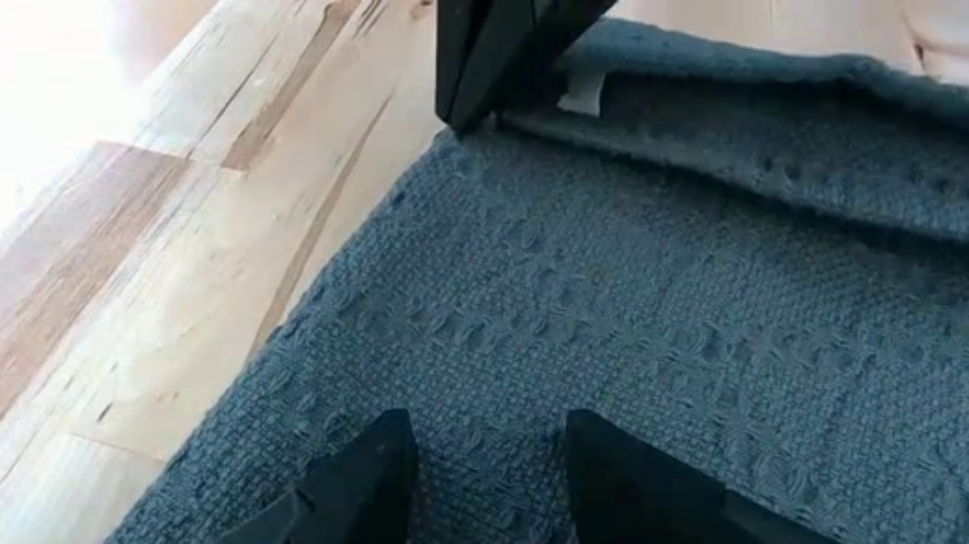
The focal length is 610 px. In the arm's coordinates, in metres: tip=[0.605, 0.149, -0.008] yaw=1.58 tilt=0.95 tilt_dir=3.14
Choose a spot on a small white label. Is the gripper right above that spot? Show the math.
Small white label: at (586, 82)
Going straight down, the gripper lands at: (495, 446)
Error right in the image: about 0.027 m
Error up in the image: about 0.095 m
Image right, in the arm's axes = (cos(yaw), sin(yaw)) = (cos(1.58), sin(1.58)) = (-0.009, 1.000)
Image up, in the arm's axes = (-sin(yaw), cos(yaw)) = (-1.000, -0.009)
Move = error right * image right + error up * image up = 0.027 * (-0.009, 1.000) + 0.095 * (-1.000, -0.009) = (-0.095, 0.026) m
New position = tip + move = (0.605, 0.149) + (-0.095, 0.026) = (0.510, 0.175) m
Length of the move = sqrt((-0.095)^2 + 0.026^2) = 0.098 m
Lined up (within 0.02 m)? 0.098 >= 0.02, so no
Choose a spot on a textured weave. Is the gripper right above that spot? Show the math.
Textured weave: at (718, 263)
Going straight down, the gripper lands at: (495, 446)
Error right in the image: about 0.048 m
Error up in the image: about 0.039 m
Image right, in the arm's axes = (cos(yaw), sin(yaw)) = (cos(1.58), sin(1.58)) = (-0.009, 1.000)
Image up, in the arm's axes = (-sin(yaw), cos(yaw)) = (-1.000, -0.009)
Move = error right * image right + error up * image up = 0.048 * (-0.009, 1.000) + 0.039 * (-1.000, -0.009) = (-0.039, 0.048) m
New position = tip + move = (0.605, 0.149) + (-0.039, 0.048) = (0.566, 0.197) m
Length of the move = sqrt((-0.039)^2 + 0.048^2) = 0.062 m
Lined up (within 0.02 m)? 0.062 >= 0.02, so no
